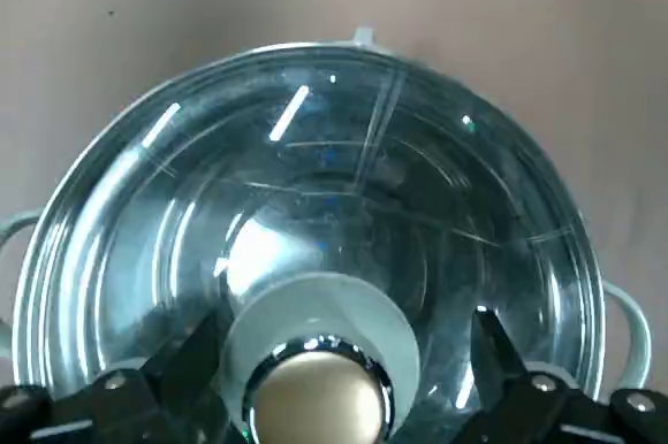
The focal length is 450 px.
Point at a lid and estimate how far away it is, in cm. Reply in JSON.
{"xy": [280, 162], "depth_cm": 21.3}
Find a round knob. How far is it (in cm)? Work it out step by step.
Location: (318, 397)
Edges: (253, 397), (382, 397)
Span in the image = 382 - 253 = 129 px
True span: about 3.6 cm
Distance = focal length * true span / span in the image = 450 * 3.6 / 129 = 12.6 cm
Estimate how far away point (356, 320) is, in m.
0.139
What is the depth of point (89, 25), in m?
0.307
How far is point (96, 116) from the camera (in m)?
0.307
